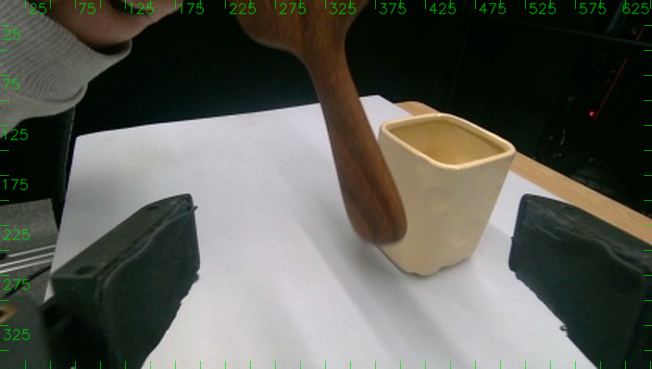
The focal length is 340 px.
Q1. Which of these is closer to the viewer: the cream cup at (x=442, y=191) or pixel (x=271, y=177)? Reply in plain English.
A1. When the cream cup at (x=442, y=191) and pixel (x=271, y=177) are compared by distance to the camera, the closer is the cream cup at (x=442, y=191).

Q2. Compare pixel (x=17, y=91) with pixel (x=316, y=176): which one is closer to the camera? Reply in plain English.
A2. Looking at pixel (x=17, y=91) and pixel (x=316, y=176), the camera sits closer to pixel (x=17, y=91).

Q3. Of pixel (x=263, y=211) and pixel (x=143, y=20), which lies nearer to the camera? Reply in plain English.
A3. Comparing pixel (x=263, y=211) and pixel (x=143, y=20), the smaller distance from the camera belongs to pixel (x=143, y=20).

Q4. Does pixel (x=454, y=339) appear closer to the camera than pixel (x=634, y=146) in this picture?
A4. yep

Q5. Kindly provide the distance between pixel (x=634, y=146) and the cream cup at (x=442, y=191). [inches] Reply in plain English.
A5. Going straight from pixel (x=634, y=146) to the cream cup at (x=442, y=191) covers 67.4 inches.

